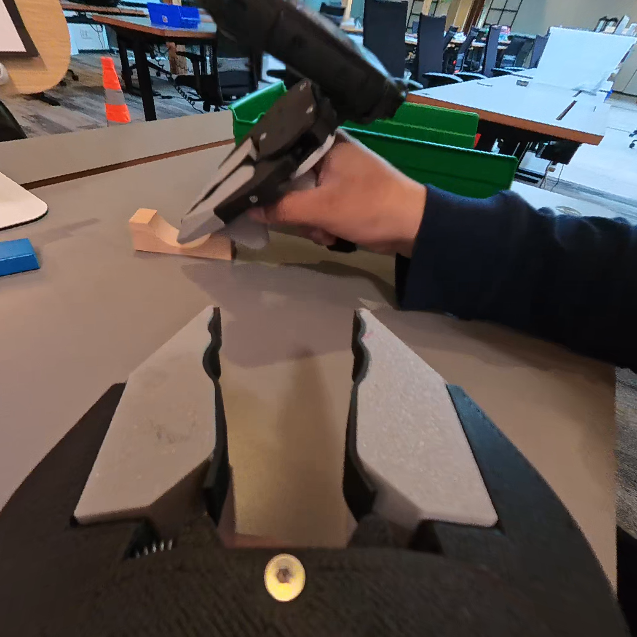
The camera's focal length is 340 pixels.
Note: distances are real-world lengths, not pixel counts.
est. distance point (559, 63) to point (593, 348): 351.7cm
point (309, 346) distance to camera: 25.4cm
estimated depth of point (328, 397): 22.0cm
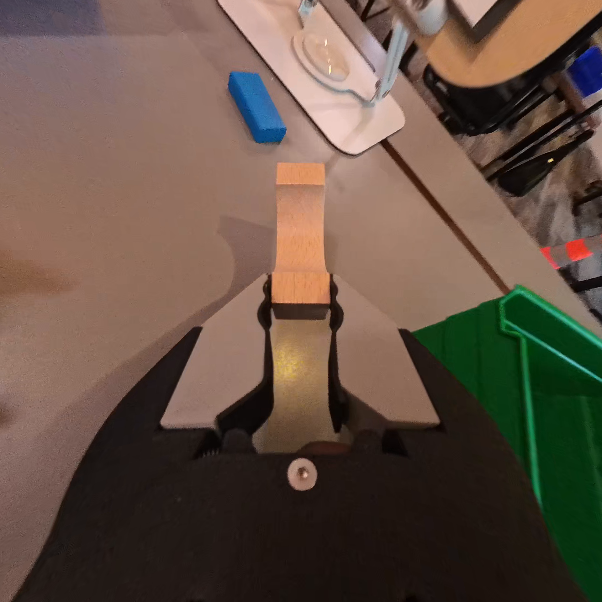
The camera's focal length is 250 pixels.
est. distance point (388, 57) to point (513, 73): 13.1cm
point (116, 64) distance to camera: 19.3cm
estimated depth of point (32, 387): 12.4cm
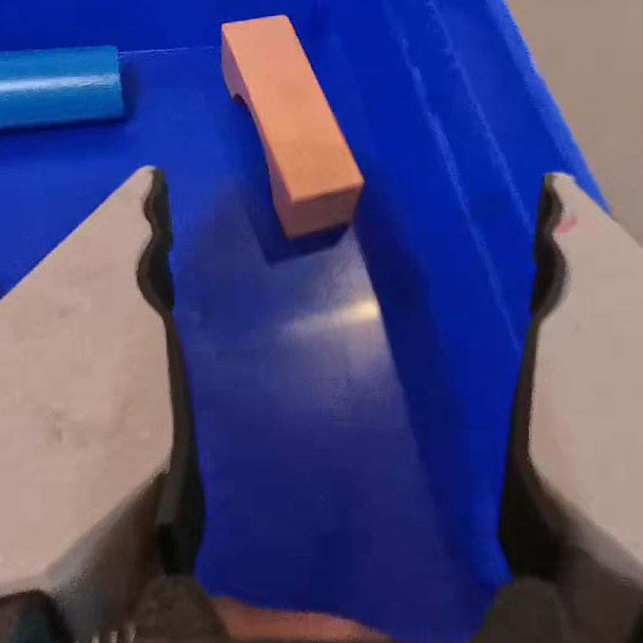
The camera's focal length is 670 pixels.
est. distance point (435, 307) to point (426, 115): 7.3cm
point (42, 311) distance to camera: 9.5cm
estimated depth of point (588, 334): 8.9cm
